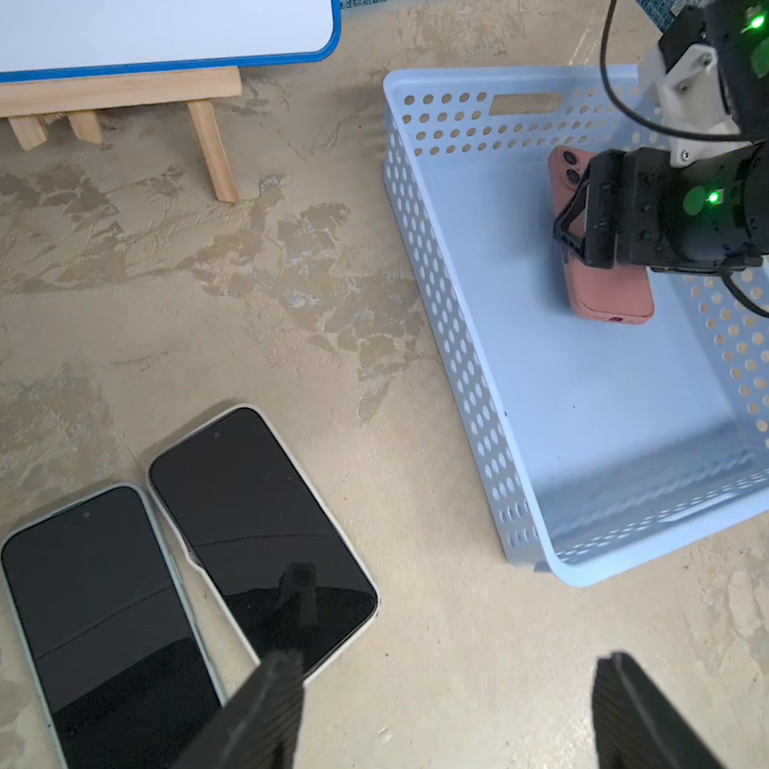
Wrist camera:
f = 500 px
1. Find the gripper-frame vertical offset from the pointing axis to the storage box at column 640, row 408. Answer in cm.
9.9 centimetres down.
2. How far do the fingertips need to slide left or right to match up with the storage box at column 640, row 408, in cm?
14.6 centimetres to the right.
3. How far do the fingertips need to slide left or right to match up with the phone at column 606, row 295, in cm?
11.6 centimetres to the right.
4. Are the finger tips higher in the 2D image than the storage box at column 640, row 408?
No.
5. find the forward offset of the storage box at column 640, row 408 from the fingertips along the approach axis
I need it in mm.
284 millimetres.
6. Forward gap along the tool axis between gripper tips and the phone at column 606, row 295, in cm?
30.9 centimetres.
